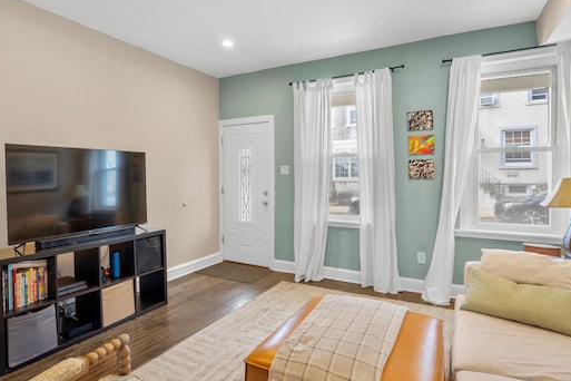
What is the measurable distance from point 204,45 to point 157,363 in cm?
318

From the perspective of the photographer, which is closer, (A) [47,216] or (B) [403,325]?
(B) [403,325]

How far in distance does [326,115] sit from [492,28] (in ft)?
6.05

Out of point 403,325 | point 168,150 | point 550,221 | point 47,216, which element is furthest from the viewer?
point 168,150

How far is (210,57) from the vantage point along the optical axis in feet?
13.3

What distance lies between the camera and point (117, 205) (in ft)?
9.90

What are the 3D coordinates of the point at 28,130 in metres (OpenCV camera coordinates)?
(-2.22, -0.51, 2.65)

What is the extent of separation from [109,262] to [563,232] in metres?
4.30

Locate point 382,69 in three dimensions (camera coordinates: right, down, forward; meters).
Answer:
(1.10, -1.40, 3.87)

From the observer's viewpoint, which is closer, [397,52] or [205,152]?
[397,52]

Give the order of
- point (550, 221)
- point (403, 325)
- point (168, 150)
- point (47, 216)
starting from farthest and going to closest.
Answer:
point (168, 150), point (550, 221), point (47, 216), point (403, 325)

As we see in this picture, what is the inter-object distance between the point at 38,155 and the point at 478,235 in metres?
4.12

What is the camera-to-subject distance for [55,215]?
8.16 ft

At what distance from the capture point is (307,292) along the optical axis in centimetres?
384

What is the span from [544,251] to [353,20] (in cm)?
265

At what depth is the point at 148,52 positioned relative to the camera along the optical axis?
3757mm

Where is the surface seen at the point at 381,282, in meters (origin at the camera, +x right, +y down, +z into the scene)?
(1.08, 1.04, 3.90)

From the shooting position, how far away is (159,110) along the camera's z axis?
3.95 metres

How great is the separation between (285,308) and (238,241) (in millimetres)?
1799

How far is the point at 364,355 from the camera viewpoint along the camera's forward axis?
1630 millimetres

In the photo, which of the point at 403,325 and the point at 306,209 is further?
the point at 306,209

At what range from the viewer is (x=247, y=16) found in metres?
3.01

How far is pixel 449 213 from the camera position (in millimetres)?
3589
